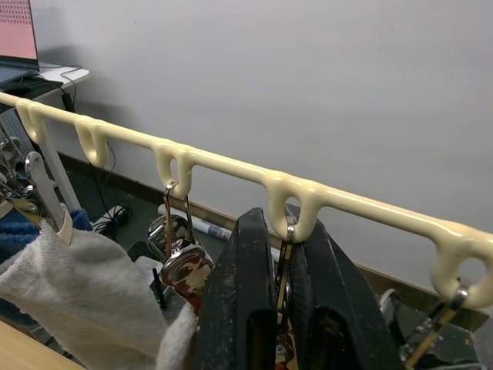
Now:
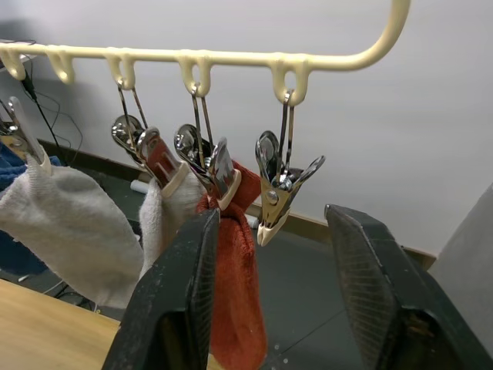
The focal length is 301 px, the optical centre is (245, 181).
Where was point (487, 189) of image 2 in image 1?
out of view
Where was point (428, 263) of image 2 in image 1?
[479, 319]
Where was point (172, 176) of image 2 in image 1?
moved
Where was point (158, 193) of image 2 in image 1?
moved
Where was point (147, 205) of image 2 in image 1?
moved
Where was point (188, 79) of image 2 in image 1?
moved
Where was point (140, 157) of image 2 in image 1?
moved
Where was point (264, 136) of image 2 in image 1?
moved
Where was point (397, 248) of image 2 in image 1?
on the gripper
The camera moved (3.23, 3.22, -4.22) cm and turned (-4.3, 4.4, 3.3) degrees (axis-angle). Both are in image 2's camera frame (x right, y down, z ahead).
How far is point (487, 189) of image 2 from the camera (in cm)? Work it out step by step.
Same point in image 1: out of view, so can't triangulate
Depth: about 78.0 cm
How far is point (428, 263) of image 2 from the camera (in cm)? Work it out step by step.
Same point in image 1: (479, 319)
Lens distortion: too large to triangulate
Depth: about 104.6 cm
